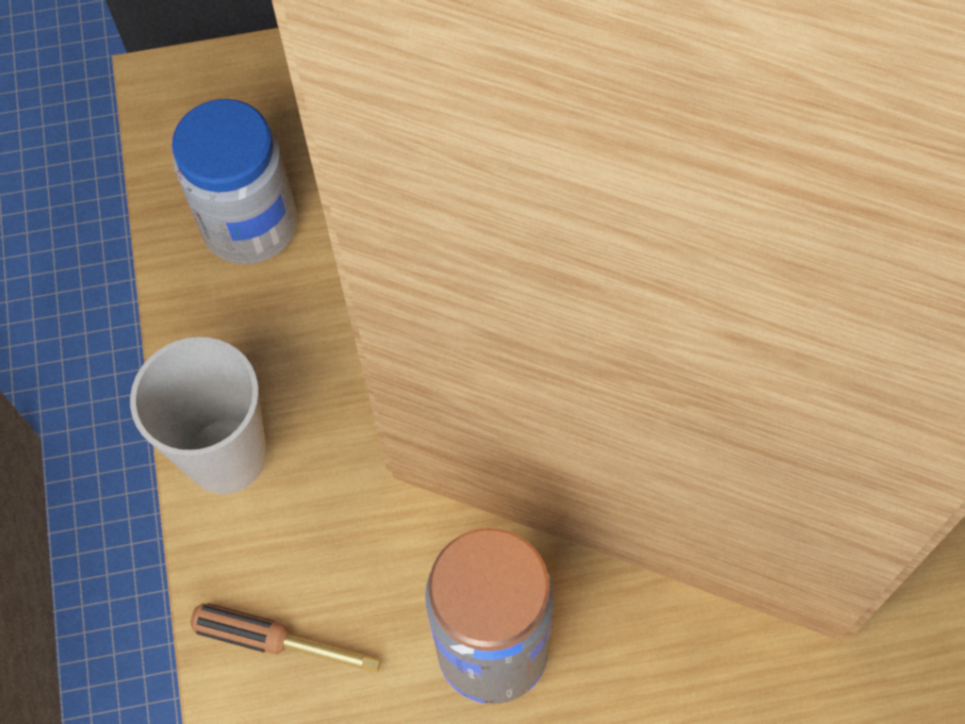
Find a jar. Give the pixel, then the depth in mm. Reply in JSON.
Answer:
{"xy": [490, 615], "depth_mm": 735}

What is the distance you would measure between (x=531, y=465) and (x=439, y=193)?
0.273 m

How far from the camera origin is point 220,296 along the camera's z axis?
975 millimetres

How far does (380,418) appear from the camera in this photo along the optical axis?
0.826 meters

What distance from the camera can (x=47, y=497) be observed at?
1.640 m

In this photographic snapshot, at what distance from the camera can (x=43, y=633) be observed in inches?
60.44

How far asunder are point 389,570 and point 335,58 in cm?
46.0

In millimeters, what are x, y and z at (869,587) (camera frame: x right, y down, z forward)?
(204, 119, 773)

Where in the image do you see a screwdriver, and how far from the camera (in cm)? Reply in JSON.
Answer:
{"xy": [268, 636], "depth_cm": 86.4}

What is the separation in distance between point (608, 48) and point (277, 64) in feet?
2.128

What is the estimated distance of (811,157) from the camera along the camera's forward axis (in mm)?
448

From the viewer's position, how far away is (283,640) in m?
0.866

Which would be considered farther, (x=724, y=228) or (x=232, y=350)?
(x=232, y=350)

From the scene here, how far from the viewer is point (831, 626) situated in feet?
2.808

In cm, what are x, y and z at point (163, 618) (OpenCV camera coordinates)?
(-34.5, 27.7, 158.2)

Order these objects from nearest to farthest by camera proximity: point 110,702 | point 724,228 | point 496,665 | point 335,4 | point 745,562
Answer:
1. point 335,4
2. point 724,228
3. point 496,665
4. point 745,562
5. point 110,702

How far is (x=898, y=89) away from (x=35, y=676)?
1.273m

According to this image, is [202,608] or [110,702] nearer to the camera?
[202,608]

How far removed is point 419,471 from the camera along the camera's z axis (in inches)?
34.98
